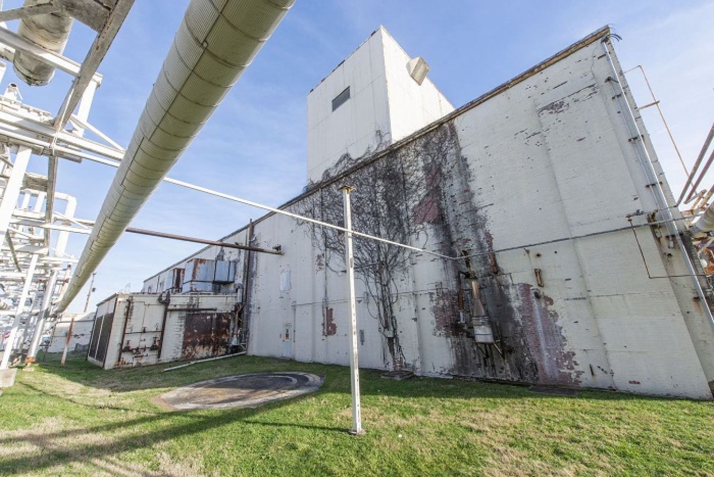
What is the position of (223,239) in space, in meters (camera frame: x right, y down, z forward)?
(-10.65, 0.08, 22.83)

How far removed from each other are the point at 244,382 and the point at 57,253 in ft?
34.3

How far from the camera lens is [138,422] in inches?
212

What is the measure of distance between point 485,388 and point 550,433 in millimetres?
2966

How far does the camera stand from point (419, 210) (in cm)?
1051

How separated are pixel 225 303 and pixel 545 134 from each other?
18.0m

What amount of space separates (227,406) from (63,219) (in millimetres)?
7522

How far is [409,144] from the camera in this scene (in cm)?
1130

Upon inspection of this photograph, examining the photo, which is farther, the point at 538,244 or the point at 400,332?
the point at 400,332

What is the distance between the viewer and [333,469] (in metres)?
3.60

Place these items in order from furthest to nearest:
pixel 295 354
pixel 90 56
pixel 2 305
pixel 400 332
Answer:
1. pixel 2 305
2. pixel 295 354
3. pixel 400 332
4. pixel 90 56

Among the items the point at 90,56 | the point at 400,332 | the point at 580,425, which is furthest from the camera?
the point at 400,332

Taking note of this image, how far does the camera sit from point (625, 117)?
272 inches

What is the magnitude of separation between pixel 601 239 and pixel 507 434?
5304 mm

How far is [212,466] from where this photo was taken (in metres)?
3.75

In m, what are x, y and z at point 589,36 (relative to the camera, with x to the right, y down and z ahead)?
(6.23, -5.38, 7.62)

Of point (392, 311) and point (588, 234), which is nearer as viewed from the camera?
point (588, 234)

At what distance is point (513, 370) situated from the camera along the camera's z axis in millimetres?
7715

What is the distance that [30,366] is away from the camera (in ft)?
40.8

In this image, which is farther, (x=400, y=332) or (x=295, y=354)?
(x=295, y=354)

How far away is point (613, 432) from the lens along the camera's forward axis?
14.0 ft

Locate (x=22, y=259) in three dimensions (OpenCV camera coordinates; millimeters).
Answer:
(-16257, 1002, 13859)

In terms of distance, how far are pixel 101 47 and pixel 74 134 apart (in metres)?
3.24
